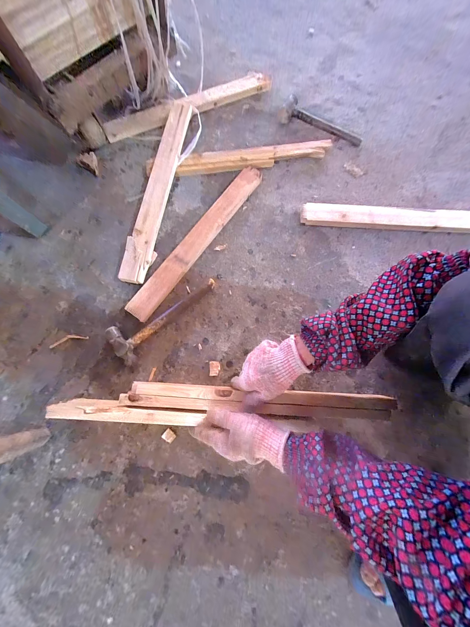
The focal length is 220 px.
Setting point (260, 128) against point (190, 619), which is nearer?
point (190, 619)

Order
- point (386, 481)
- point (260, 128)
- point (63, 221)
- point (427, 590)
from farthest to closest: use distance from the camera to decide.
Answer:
point (260, 128)
point (63, 221)
point (386, 481)
point (427, 590)

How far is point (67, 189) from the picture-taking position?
562 millimetres

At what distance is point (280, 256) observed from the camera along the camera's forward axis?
52.0 cm

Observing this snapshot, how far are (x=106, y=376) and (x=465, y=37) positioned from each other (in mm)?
1387

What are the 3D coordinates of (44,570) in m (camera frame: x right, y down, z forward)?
(-0.324, 0.436, 0.374)

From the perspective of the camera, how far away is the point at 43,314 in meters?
0.485

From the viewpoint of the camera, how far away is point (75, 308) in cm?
48.9

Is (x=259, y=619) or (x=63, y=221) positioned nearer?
(x=259, y=619)

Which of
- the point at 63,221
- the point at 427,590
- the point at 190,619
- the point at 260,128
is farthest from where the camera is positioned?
the point at 260,128

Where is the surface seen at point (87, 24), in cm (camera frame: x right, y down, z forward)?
(-28.7, -56.1, 42.8)

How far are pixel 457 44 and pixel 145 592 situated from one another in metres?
1.547

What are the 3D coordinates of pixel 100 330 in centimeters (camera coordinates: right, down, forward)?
(-29.2, 3.6, 47.9)

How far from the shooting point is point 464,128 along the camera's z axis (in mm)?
614

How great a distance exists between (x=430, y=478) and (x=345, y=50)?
1042 mm

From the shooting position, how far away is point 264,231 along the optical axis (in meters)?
0.533

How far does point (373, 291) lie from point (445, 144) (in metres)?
0.633

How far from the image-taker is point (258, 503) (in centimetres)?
40.3

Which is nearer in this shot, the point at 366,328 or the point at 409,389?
the point at 366,328

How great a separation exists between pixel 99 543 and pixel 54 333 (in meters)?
0.400

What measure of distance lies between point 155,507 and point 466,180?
1.023 meters

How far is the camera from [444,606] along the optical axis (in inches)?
6.82

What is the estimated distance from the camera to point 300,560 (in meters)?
0.379
